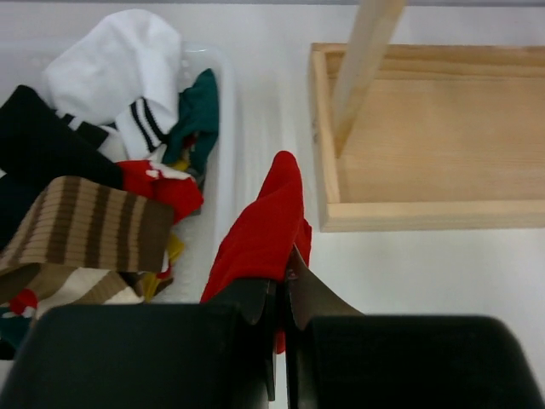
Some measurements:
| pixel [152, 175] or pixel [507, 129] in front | pixel [152, 175] |
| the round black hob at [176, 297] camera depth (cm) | No round black hob in this image. |
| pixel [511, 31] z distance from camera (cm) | 51.9 |
